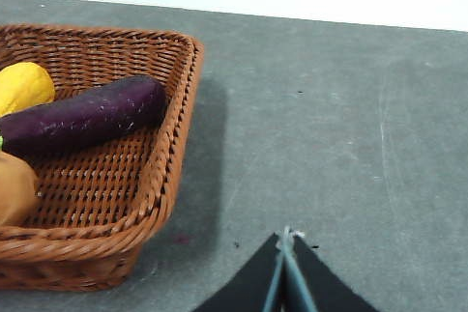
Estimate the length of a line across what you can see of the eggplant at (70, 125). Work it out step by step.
Real span ~ 3.5 cm
Opposite edges: (63, 100), (77, 148)
Apparent span = sqrt((77 - 63)**2 + (148 - 100)**2) = 50 px
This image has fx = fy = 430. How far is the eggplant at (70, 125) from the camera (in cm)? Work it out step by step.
Depth = focal length * real span / apparent span = 430 * 3.5 / 50 = 30.1 cm
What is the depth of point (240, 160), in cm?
37.4
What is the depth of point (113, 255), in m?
0.20
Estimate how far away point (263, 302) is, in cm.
8.7
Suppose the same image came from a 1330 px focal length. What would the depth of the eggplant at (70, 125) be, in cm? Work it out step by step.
Depth = focal length * real span / apparent span = 1330 * 3.5 / 50 = 93.1 cm
